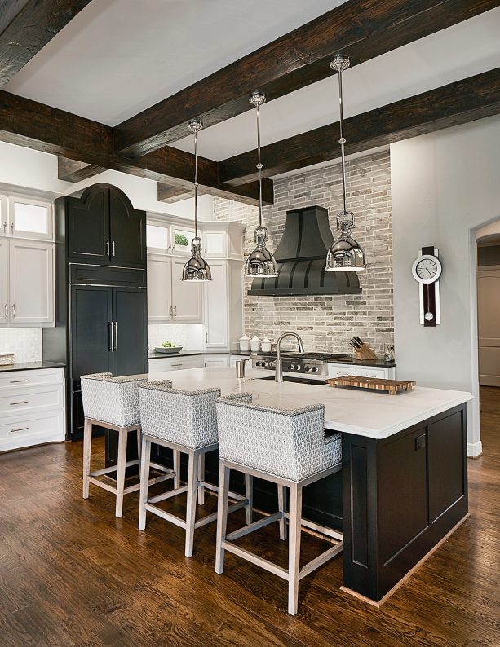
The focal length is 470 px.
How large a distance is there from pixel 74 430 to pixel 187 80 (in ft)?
12.7

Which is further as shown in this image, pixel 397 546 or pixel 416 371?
pixel 416 371

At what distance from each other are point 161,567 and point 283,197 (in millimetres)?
5101

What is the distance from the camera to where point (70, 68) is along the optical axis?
320 cm

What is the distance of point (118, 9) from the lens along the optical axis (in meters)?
2.57

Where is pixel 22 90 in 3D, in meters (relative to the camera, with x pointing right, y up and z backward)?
(-1.69, 1.74, -3.50)

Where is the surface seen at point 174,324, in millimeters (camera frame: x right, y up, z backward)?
(-1107, -18, -6848)

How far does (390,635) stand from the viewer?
2014mm

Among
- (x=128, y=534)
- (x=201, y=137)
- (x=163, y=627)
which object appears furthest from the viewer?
(x=201, y=137)

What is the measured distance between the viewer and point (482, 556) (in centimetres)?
268

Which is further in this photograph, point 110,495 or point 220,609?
point 110,495

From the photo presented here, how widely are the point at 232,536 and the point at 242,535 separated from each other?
0.43 feet

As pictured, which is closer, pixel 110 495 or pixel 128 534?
pixel 128 534

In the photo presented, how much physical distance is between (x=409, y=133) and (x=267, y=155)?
1480 millimetres

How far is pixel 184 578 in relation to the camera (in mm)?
2492

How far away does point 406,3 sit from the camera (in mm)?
2352

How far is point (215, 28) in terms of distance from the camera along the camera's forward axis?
274 cm

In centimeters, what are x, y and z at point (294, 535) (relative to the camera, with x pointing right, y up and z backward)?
(21, -101, -223)

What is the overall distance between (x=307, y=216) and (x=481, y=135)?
2.14 m

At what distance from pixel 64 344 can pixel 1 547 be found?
8.99 feet

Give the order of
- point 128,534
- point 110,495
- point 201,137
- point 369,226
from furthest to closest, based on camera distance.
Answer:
point 369,226
point 201,137
point 110,495
point 128,534

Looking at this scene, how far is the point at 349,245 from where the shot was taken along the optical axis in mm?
2818

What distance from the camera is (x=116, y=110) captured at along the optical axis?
12.7 ft
